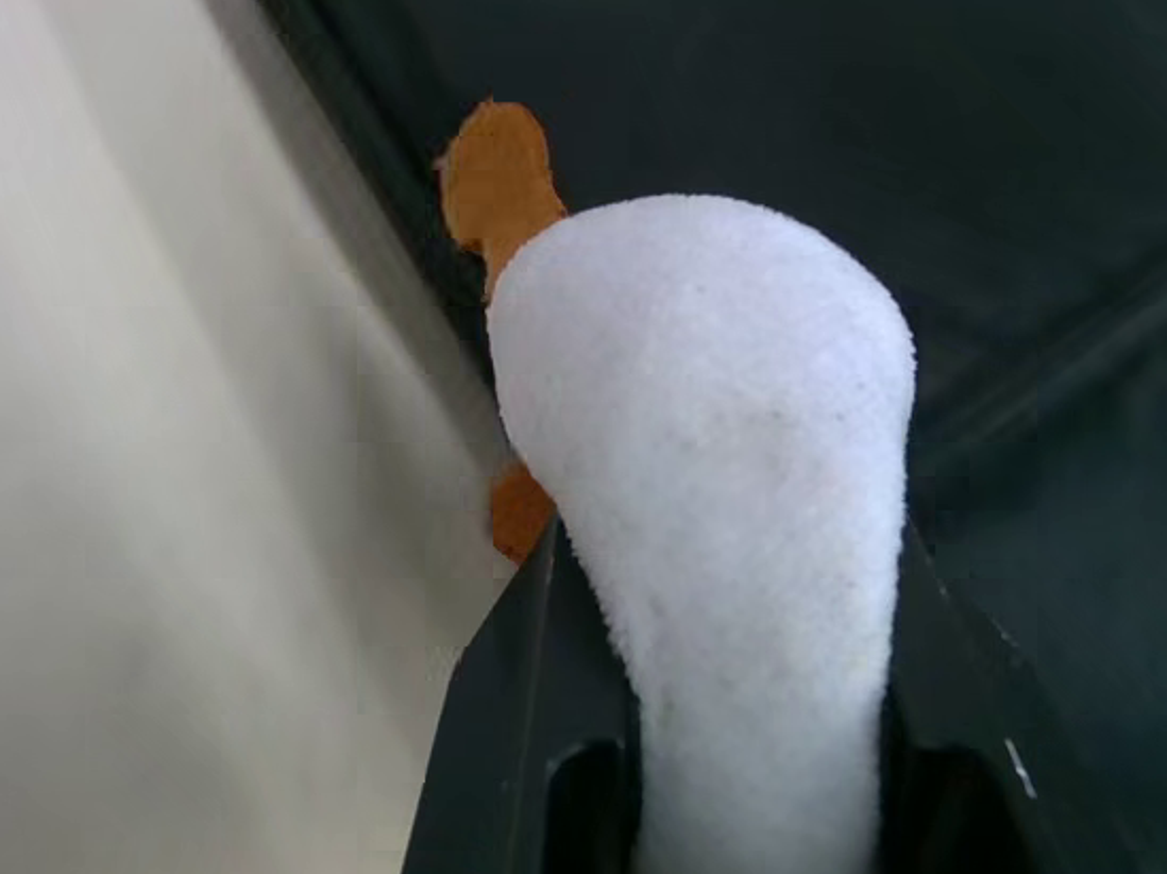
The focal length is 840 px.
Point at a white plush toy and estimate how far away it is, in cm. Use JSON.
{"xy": [702, 364], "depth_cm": 6.2}
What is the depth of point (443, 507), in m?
0.154
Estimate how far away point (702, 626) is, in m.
0.058
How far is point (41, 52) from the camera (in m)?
0.181
